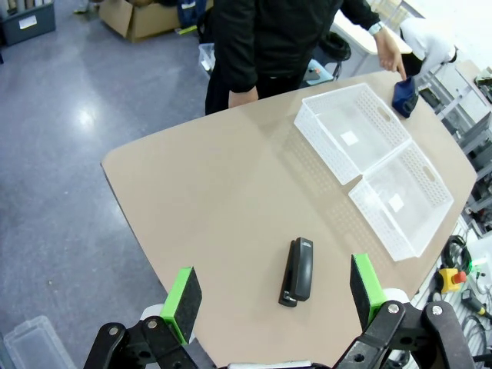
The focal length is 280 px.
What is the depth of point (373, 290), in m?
0.095
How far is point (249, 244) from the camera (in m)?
0.483
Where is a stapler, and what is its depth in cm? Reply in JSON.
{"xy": [297, 270], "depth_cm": 43.5}
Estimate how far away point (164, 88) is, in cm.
176.2
